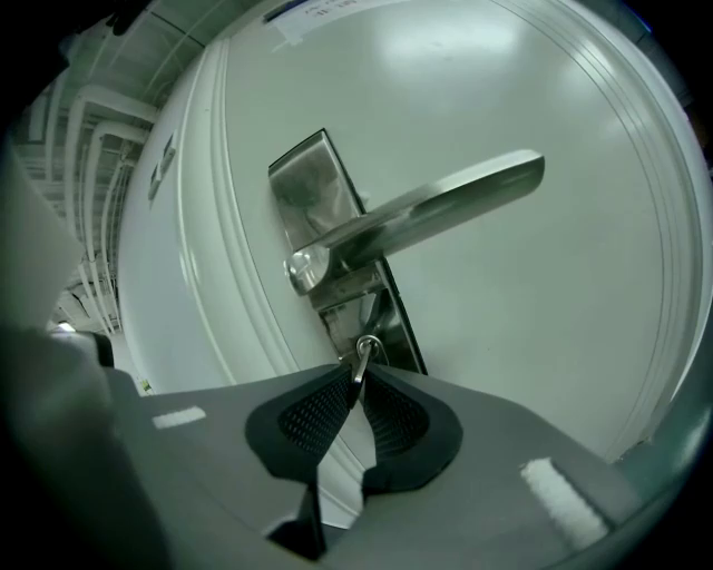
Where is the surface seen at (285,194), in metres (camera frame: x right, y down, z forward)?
(-0.064, -0.078, 0.132)

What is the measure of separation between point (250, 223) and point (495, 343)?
25.6 cm

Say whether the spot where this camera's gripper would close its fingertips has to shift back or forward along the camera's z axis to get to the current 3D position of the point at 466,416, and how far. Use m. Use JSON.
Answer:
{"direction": "back", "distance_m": 0.058}

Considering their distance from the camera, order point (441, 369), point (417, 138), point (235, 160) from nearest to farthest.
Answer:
1. point (417, 138)
2. point (441, 369)
3. point (235, 160)

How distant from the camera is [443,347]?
12.3 centimetres

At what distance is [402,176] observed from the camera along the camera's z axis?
0.111 metres

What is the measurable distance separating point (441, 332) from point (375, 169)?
0.450 feet

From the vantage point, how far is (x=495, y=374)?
112mm

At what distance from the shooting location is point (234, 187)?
0.157 m

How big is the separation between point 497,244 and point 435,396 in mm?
110

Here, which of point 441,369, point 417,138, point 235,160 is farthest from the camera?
point 235,160

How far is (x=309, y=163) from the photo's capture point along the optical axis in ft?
0.400

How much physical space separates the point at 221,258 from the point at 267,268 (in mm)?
70

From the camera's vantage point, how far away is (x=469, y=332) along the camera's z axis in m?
0.115

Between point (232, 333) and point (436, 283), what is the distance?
0.724ft

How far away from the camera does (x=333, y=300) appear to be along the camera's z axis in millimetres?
130

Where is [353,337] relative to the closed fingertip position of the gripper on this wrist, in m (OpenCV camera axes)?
(0.003, -0.008, 0.027)

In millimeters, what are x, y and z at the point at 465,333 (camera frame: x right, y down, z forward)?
(84, 40, 116)

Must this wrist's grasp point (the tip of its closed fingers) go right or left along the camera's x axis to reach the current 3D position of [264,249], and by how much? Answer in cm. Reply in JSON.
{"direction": "left", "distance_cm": 8.7}

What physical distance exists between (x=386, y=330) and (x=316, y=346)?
71 mm

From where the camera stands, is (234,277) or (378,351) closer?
(378,351)

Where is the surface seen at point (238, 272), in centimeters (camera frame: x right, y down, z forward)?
(-13.1, -1.2, 16.3)

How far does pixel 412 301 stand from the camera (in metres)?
0.125

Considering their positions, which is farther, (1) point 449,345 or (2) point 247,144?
(2) point 247,144

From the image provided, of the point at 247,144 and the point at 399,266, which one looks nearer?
the point at 399,266

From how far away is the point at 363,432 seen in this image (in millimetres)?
155

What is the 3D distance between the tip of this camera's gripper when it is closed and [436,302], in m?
0.077
